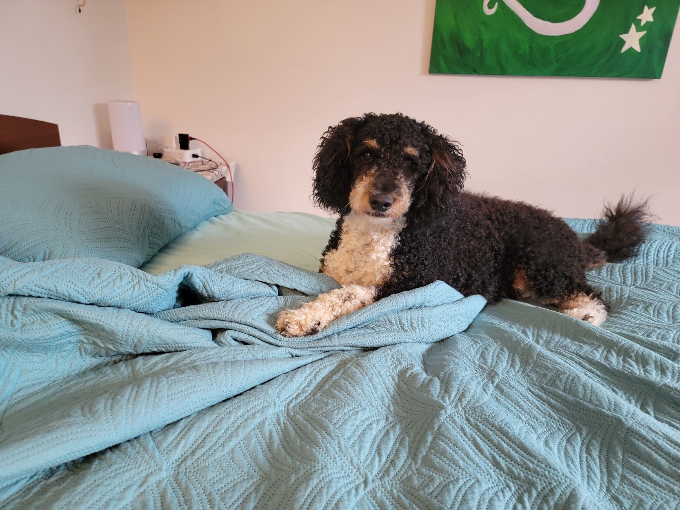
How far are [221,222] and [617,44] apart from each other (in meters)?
2.62

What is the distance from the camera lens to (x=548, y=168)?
2904mm

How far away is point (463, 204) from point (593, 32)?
1900mm

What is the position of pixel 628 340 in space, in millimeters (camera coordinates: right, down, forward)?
(784, 231, 1107)

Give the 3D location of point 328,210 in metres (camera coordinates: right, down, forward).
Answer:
(-0.04, -0.16, 1.51)

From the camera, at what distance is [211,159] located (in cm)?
311

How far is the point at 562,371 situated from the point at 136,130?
2.57m

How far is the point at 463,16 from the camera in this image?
2.55m

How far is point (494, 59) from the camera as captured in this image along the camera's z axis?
2.64 m

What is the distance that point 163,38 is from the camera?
9.19 feet

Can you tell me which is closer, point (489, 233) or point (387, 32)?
point (489, 233)

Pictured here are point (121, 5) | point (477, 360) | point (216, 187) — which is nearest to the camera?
point (477, 360)

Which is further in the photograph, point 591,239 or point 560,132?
point 560,132

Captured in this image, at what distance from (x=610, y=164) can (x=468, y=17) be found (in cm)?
141

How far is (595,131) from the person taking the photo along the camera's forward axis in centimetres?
277

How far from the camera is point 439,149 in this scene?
1.33m

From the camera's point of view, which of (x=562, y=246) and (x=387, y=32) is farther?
(x=387, y=32)

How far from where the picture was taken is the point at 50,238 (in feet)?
4.00

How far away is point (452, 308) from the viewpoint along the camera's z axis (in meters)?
1.25

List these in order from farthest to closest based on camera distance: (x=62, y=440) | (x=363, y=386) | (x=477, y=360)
(x=477, y=360), (x=363, y=386), (x=62, y=440)

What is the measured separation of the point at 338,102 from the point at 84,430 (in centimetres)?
264

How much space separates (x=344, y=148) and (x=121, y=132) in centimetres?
177

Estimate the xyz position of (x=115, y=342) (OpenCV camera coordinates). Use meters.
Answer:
(-0.52, 0.20, 0.94)
